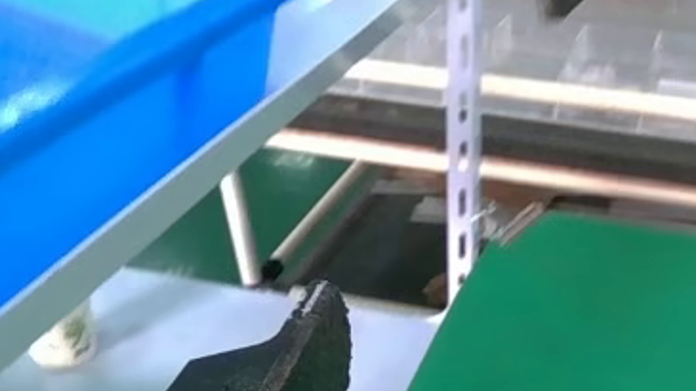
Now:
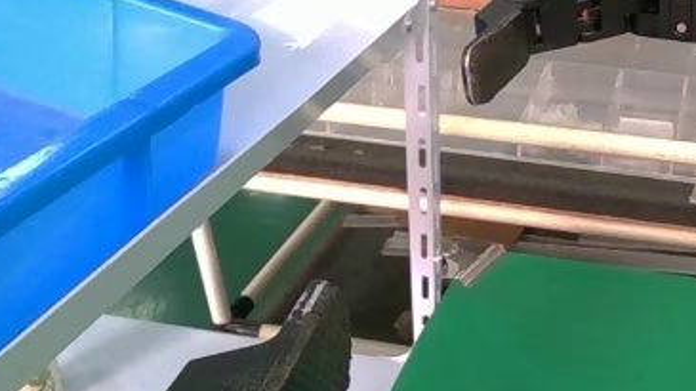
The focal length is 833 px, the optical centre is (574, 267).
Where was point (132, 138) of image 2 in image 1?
[184, 53]
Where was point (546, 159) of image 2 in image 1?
[583, 121]
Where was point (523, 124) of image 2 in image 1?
[561, 84]
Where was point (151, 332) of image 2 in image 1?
[181, 290]
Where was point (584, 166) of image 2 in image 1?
[621, 129]
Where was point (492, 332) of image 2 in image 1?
[532, 291]
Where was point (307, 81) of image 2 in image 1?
[355, 17]
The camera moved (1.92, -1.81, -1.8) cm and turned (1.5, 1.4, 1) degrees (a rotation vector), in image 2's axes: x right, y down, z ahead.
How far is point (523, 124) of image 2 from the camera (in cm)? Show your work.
Match in image 1: (561, 84)
Lens distortion: small
Without the rotation = (561, 84) rotated by (-1.5, -1.4, -1) degrees = (538, 107)
Shift in y = 107 - 124 = -17 px
Pixels from centre = 107 - 267 = -160 px
Depth = (focal length * move down - pixels from centre * move ahead) / shift = (833 * (-1.81) - (-160) * (-1.8)) / (-17) = (-1507.73 - 288) / (-17) = -1795.73 / (-17) = 105.6 cm
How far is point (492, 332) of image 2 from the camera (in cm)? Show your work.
Match in image 1: (532, 291)
Lens distortion: small
Without the rotation = (532, 291) rotated by (-1.5, -1.4, -1) degrees = (512, 314)
Shift in x = 512 - 492 = 20 px
Pixels from centre = 512 - 574 = -62 px
Depth = (focal length * move right - pixels from centre * move ahead) / shift = (833 * 1.92 - (-62) * (-1.8)) / 20 = (1599.36 - 111.6) / 20 = 1487.76 / 20 = 74.4 cm
